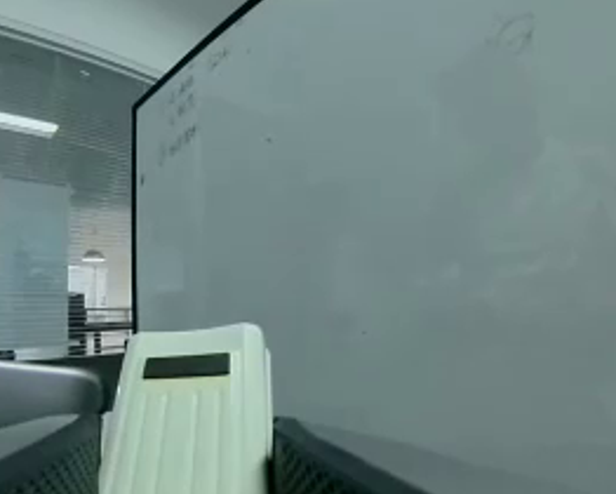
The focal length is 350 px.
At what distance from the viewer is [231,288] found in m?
0.52

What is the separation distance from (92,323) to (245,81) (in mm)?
1192

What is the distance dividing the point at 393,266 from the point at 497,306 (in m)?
0.11

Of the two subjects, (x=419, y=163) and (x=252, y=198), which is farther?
(x=252, y=198)

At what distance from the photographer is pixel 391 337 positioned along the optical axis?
0.38 meters

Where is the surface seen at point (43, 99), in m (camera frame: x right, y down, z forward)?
(-1.053, -0.636, 1.133)

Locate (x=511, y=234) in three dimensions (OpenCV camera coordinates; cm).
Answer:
(18.4, -1.1, 32.2)

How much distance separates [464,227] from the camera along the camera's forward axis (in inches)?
13.70

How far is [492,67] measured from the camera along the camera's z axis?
332 millimetres

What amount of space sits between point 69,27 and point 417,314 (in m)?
1.82

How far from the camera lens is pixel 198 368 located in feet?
0.34

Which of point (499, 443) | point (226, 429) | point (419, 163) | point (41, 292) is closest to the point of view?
point (226, 429)

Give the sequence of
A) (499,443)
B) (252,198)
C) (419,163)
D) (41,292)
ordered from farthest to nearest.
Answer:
(41,292), (252,198), (419,163), (499,443)

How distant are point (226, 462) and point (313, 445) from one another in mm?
27

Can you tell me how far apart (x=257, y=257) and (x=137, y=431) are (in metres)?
0.41

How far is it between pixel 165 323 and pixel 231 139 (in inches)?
14.06

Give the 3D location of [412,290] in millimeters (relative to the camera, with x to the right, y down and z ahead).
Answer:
(107, 43, 373)

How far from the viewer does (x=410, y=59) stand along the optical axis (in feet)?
1.25

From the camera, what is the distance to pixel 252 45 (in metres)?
0.53

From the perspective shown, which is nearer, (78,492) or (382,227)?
(78,492)

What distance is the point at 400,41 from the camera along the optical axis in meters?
0.39

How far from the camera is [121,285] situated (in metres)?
1.37

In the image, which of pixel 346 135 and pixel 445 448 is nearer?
pixel 445 448
